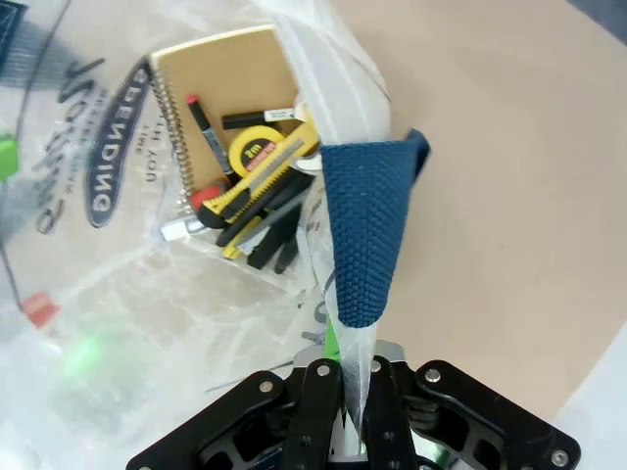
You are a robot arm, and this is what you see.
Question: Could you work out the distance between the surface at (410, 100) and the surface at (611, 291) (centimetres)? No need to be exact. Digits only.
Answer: 43

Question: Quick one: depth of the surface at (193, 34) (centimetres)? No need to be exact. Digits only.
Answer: 31

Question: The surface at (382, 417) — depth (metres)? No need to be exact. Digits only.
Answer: 0.08

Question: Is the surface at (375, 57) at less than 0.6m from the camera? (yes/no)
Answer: Yes.

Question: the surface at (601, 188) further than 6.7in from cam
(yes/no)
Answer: Yes.

